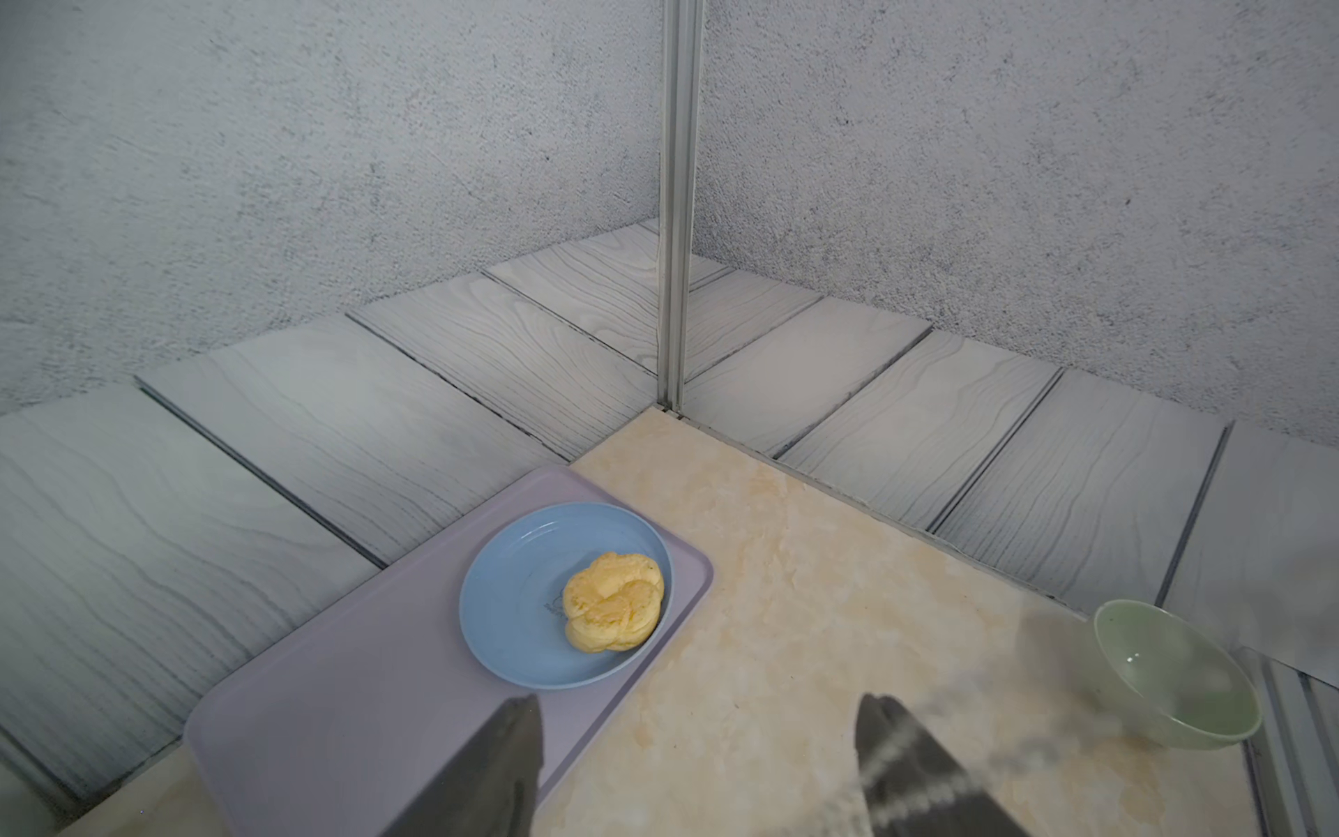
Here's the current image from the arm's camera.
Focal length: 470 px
> Want the lilac tray near (x=328, y=730) closer to the image centre? Push it from which side, right or left?
left
> In photo terms, if a rope tied to the lilac tray near (x=328, y=730) is pulled leftwards, does the lilac tray near (x=328, y=730) move toward the centre or away from the centre?
away from the centre
